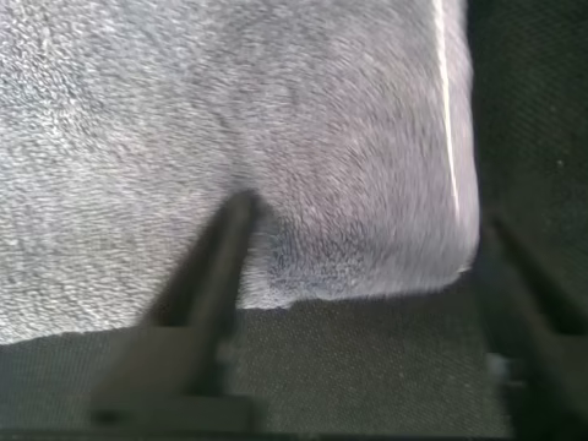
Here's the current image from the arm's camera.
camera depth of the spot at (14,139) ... 12.9 centimeters
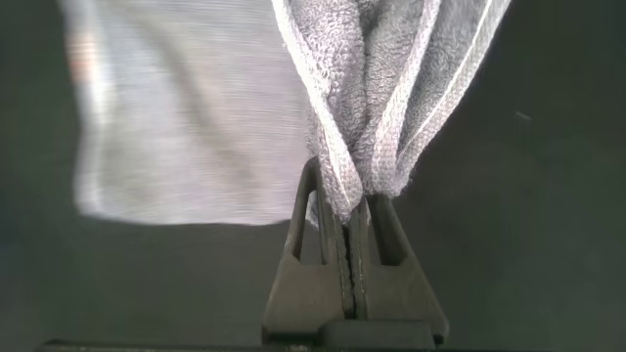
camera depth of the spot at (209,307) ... 22.6 centimeters
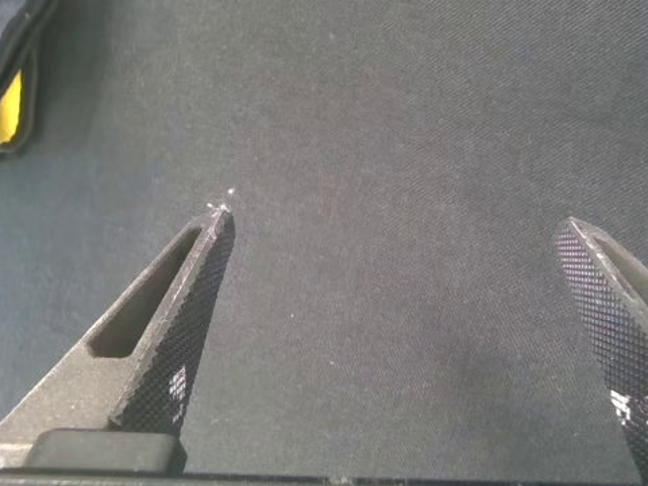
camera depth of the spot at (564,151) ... 21.1 centimeters
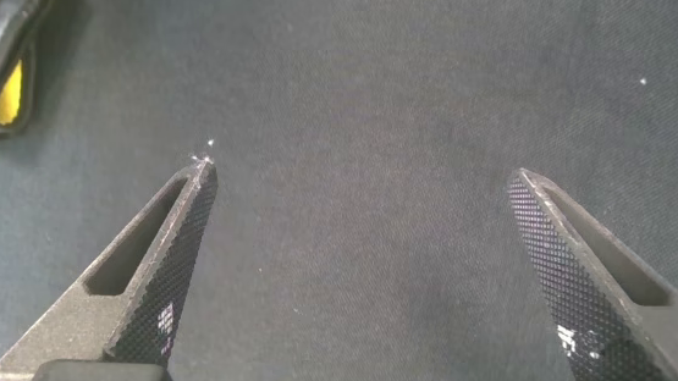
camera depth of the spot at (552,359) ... 22.5 centimeters
